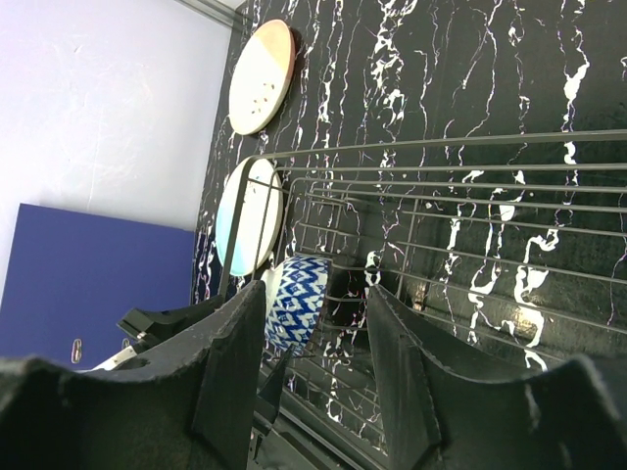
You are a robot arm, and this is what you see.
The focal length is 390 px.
[request] Where along the depth axis is the spot at pixel (40, 53), counting from the camera?
[reply] 67.3 centimetres
[request] Is the spot at pixel (7, 164) or is the spot at pixel (568, 185) the farther one from the camera?
[reply] The spot at pixel (7, 164)
[request] How far is the spot at pixel (104, 95) from me, looking through this camera?
[reply] 73.8 centimetres
[request] Give me the range from the camera to the spot at pixel (208, 384).
[reply] 7.7 centimetres
[request] Depth-wise, which is further back, the spot at pixel (577, 155) or the spot at pixel (119, 290)?
[reply] The spot at pixel (119, 290)
[request] Straight-line distance, the spot at pixel (40, 53) to the spot at pixel (104, 95)?
[reply] 11.3 centimetres
[request] For the log: distance between the spot at pixel (568, 185) and the spot at pixel (7, 164)?
[reply] 82.2 centimetres
